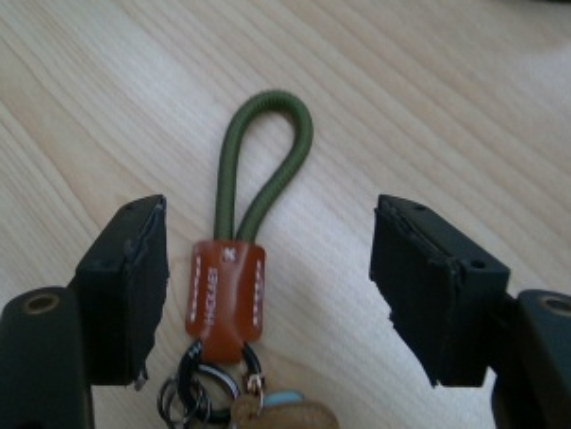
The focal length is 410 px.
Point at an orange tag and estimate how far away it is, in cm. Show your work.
Pixel: (225, 286)
Edge pixels: (222, 362), (228, 240)
Apparent span = sqrt((228 - 222)^2 + (362 - 240)^2) = 122 px
Physical span ≈ 4.0 cm
Depth = focal length * physical span / apparent span = 410 * 4.0 / 122 = 13.4 cm
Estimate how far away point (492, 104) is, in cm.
16.9
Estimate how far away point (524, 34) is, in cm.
17.9
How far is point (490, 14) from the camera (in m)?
0.182
